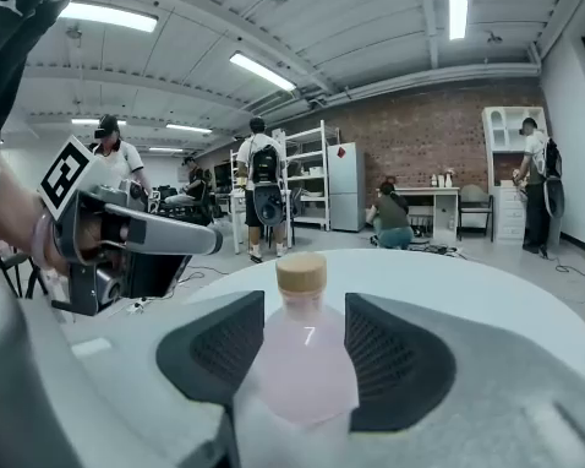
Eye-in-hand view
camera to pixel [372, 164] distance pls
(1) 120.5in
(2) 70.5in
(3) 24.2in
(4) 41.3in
1
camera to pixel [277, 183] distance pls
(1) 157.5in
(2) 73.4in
2
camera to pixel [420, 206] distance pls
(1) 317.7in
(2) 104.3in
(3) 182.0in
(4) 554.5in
2
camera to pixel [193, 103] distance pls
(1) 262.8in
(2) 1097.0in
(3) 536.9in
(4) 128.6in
4
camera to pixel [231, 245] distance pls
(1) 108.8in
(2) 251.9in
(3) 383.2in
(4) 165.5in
1
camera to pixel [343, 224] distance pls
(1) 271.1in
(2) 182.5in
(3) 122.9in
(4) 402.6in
3
